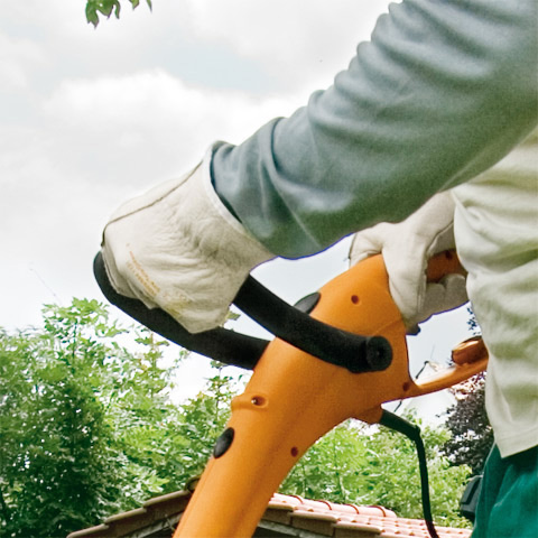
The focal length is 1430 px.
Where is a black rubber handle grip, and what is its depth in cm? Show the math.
Pixel: (267, 318)
Edges: (105, 296), (390, 354)
Apparent span = sqrt((390 - 105)^2 + (354 - 296)^2) = 291 px
True span ≈ 24.8 cm
Distance from the camera = focal length * true span / apparent span = 1430 * 24.8 / 291 = 121.9 cm
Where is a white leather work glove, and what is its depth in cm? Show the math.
Pixel: (181, 251)
Edges: (122, 206), (237, 291)
Apparent span = sqrt((237 - 122)^2 + (291 - 206)^2) = 143 px
True span ≈ 9.8 cm
Distance from the camera = focal length * true span / apparent span = 1430 * 9.8 / 143 = 98.0 cm
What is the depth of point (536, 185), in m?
1.069
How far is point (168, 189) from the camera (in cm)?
100.3
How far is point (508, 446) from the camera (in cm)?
111.6
